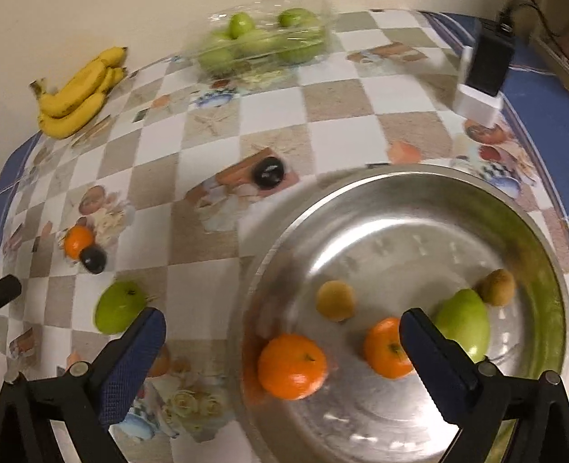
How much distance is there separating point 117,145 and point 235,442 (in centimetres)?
35.3

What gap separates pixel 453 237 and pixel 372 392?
4.82 inches

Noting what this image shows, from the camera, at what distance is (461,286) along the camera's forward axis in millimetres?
164

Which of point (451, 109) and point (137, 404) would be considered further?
point (451, 109)

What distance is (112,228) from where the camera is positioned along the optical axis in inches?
9.80

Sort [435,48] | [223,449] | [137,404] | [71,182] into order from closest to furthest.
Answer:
[223,449] < [137,404] < [435,48] < [71,182]

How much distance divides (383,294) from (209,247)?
0.137 m

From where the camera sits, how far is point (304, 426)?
0.147 m

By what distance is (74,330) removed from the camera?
0.696 feet

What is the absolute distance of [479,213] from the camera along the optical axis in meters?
0.163

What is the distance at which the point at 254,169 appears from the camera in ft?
0.704

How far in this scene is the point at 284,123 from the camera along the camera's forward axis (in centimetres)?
25.1

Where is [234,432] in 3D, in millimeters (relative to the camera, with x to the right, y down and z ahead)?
(-35, 142, 155)

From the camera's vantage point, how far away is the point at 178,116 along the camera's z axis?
0.954ft

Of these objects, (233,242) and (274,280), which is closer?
(274,280)

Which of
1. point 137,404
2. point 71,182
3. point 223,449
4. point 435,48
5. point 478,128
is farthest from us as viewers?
point 71,182

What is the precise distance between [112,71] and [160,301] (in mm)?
420

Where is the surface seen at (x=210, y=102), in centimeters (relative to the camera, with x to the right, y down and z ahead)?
(-8.5, -14.9, 28.8)

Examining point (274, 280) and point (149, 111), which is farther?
point (149, 111)

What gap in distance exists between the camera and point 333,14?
0.234 m

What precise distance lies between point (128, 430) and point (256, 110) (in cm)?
33.0

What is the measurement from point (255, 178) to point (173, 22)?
361 mm

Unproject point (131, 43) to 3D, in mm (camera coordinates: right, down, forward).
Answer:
(-267, -329, 346)
